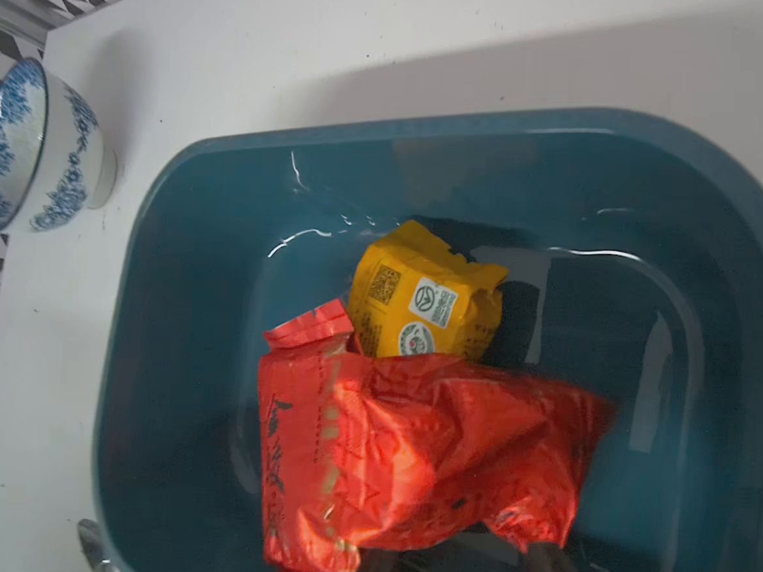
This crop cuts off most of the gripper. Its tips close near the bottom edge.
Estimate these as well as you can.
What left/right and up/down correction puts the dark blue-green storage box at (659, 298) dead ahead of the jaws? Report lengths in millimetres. 79 mm to the right, 22 mm up.
